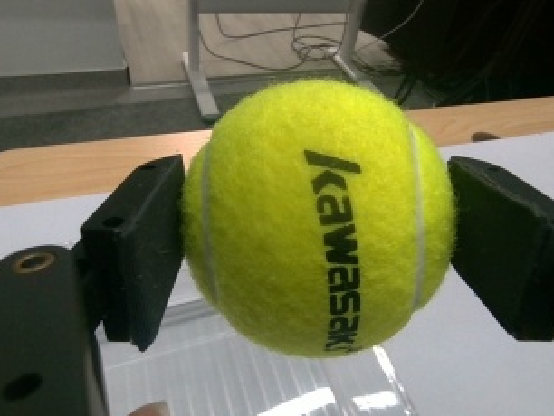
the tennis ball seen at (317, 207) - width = 53 mm.
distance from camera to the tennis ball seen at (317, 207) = 63 mm.
